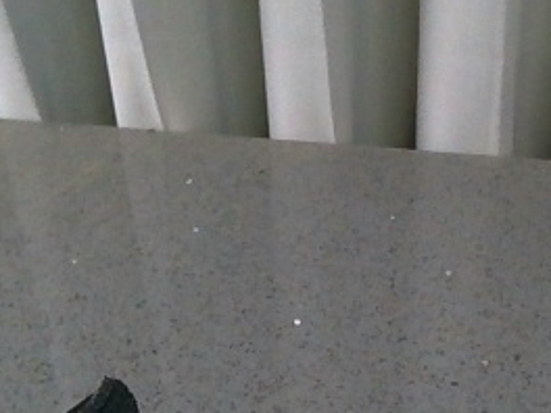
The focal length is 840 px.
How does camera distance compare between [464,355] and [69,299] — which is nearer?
[464,355]

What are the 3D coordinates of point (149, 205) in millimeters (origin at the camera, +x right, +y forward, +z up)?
(-94, 655, 0)

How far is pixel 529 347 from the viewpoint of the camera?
1.558 feet

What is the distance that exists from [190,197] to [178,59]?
0.451 feet

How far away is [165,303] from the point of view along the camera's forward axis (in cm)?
54.0

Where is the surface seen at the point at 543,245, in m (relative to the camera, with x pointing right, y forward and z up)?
(0.190, 0.572, -0.027)

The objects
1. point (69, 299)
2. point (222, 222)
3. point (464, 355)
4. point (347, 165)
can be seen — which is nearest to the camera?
point (464, 355)

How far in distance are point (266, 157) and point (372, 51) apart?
12.8 cm

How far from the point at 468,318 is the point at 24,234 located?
0.327 metres

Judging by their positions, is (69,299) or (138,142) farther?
(138,142)

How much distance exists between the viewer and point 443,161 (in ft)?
2.282

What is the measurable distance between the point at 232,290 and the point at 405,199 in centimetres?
17.0

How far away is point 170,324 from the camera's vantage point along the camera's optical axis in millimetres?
521

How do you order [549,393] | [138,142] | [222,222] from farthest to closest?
[138,142]
[222,222]
[549,393]

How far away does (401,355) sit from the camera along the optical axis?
478mm

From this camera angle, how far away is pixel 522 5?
636 millimetres

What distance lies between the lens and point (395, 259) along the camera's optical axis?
0.568 m

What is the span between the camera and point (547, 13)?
2.146ft

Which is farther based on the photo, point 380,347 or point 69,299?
point 69,299

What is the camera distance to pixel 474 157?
27.58 inches

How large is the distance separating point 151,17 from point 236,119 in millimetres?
131

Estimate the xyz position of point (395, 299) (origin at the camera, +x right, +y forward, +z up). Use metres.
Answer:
(0.077, 0.527, -0.059)

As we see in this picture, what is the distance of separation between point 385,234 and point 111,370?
0.216 meters
